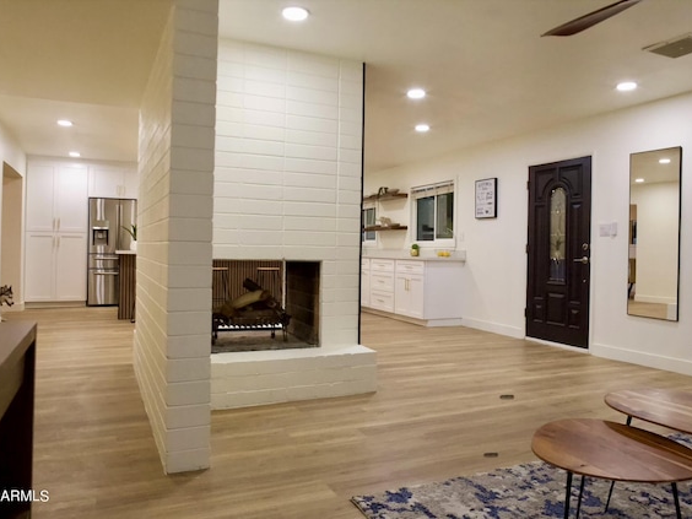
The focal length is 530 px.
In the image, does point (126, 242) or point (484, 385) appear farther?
point (126, 242)

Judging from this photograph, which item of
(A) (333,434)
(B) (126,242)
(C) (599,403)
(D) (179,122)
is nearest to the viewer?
(D) (179,122)

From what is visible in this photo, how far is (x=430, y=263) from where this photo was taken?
278 inches

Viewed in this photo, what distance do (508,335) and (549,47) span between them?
147 inches

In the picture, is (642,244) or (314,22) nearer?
(314,22)

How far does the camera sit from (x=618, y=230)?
5.14m

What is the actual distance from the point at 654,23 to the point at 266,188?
268cm

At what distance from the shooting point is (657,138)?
190 inches

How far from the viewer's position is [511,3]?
3.01m

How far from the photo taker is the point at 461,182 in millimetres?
7280

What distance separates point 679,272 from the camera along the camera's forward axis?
4.61m

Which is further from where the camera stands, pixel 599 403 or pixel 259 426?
pixel 599 403

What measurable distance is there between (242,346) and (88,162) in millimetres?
6436

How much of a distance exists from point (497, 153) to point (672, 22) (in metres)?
3.45

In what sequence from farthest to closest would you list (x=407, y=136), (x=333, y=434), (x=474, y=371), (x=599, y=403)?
(x=407, y=136) → (x=474, y=371) → (x=599, y=403) → (x=333, y=434)

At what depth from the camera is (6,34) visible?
278cm

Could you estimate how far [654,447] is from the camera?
1.78 m

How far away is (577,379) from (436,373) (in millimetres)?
1130

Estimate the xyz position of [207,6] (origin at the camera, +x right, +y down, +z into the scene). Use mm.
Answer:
(-608, -1115, 2356)

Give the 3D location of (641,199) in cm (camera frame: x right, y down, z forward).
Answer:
(276, -56, 492)

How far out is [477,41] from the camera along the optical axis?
357cm

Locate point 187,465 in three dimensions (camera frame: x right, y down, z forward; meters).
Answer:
(-0.70, 0.92, 2.37)

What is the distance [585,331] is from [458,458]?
3.51m
